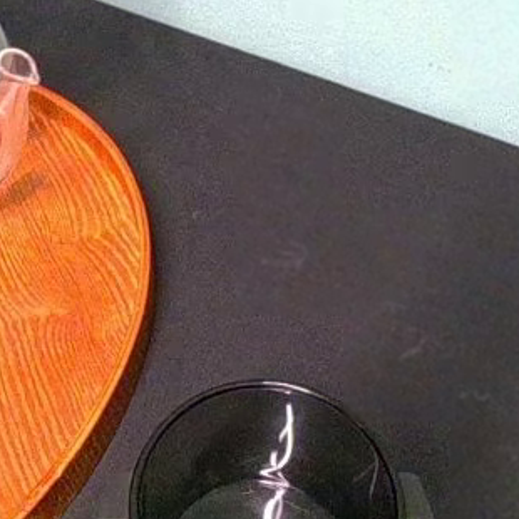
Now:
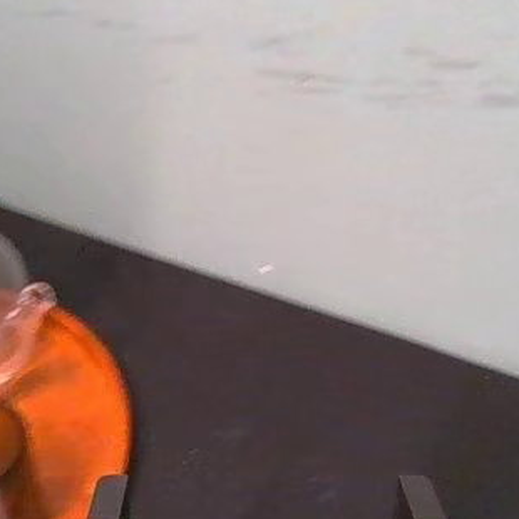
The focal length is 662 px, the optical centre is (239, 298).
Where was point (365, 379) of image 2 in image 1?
[457, 200]
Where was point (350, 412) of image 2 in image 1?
[438, 243]
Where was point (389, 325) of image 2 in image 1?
[488, 130]
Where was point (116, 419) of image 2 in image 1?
[134, 241]
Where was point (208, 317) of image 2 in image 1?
[252, 112]
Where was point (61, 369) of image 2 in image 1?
[61, 173]
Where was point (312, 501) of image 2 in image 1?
[388, 359]
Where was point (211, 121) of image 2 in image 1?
out of view
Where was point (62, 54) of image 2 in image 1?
out of view
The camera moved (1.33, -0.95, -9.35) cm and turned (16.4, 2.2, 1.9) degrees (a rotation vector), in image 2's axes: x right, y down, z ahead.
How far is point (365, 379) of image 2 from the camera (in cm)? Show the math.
Match in image 1: (457, 200)
Lens distortion: small
Corrected for the turn = (457, 200) rotated by (-16.4, -2.2, -1.9) degrees = (428, 384)
Disparity in x = 428 - 365 = 63 px
Pixels from centre = 428 - 239 = 189 px
Depth = (focal length * move right - pixels from centre * move ahead) / disparity = (662 * 1.33 - 189 * (-9.35)) / 63 = (880.46 - (-1767.15)) / 63 = 2647.61 / 63 = 42.0 cm
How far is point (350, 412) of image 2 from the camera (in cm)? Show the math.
Match in image 1: (438, 243)
Lens distortion: small
Corrected for the turn = (438, 243) rotated by (-16.4, -2.2, -1.9) degrees = (415, 428)
Disparity in x = 415 - 350 = 65 px
Pixels from centre = 415 - 239 = 176 px
Depth = (focal length * move right - pixels from centre * move ahead) / disparity = (662 * 1.33 - 176 * (-9.35)) / 65 = (880.46 - (-1645.6)) / 65 = 2526.06 / 65 = 38.9 cm
